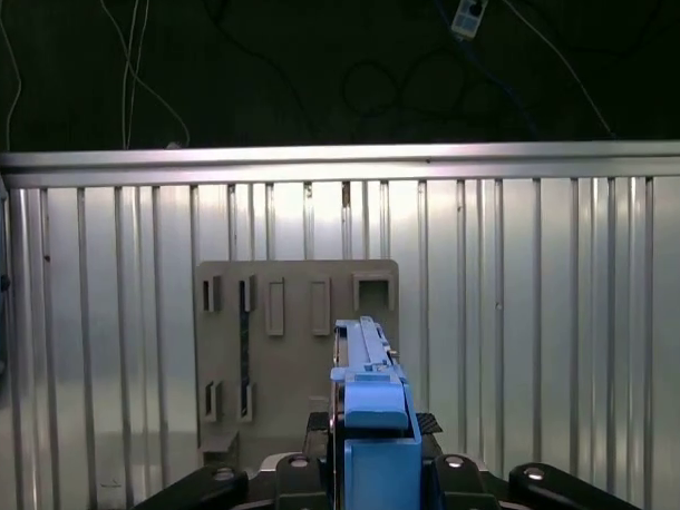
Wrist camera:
Tell me the distance from the camera to the spot at pixel column 405, row 340. [cm] Leave out the unit. 46.4
Compare the spot at pixel column 90, row 482 with the spot at pixel column 425, row 137: which one is closer to the camera? spot at pixel column 90, row 482
How far is the spot at pixel column 390, row 58 from me, looking through this camera, in cm? Leave out the unit. 128.6
Where along the depth axis is the spot at pixel column 292, row 232, counting from the camera, in cm? Leave out the unit. 46.4
distance from camera to the spot at pixel column 153, row 394, in cm? Leave out the unit. 46.6
